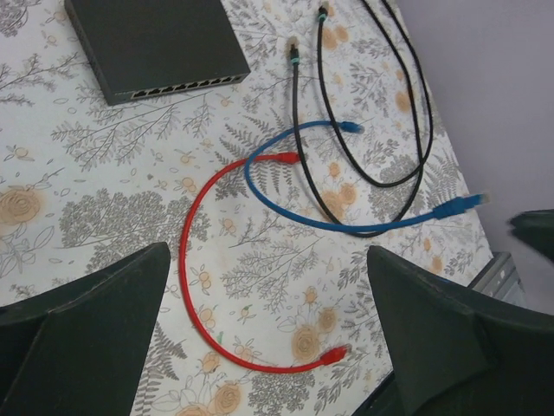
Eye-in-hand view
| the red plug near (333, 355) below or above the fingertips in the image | Below |
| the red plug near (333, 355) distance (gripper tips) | 11.7 in |
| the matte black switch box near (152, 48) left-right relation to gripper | Left |
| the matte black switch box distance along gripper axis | 9.7 in |
